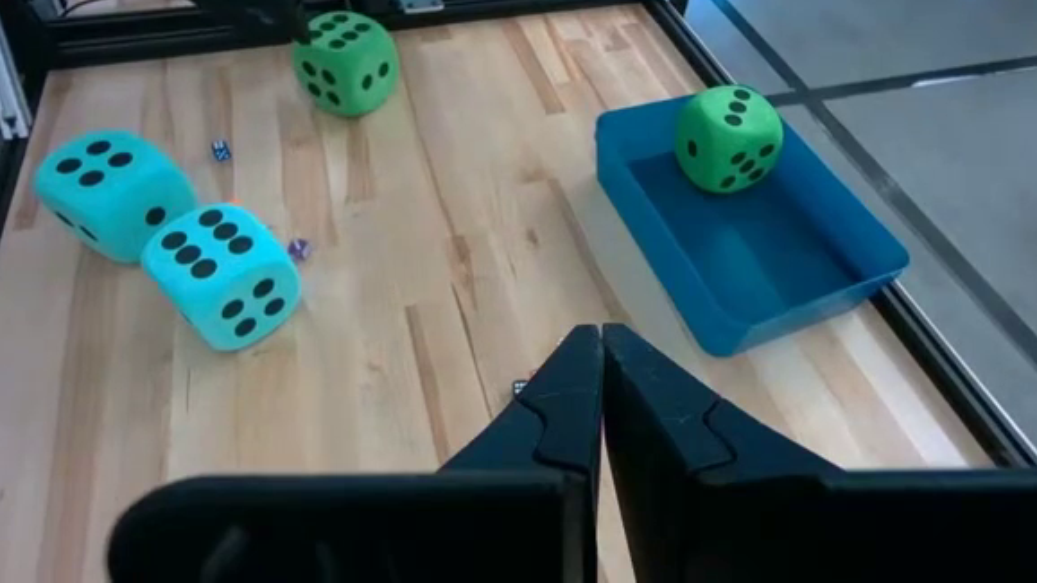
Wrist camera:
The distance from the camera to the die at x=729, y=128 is 54.2 cm.
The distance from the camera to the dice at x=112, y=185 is 44.6 cm.
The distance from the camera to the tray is 55.1 cm.
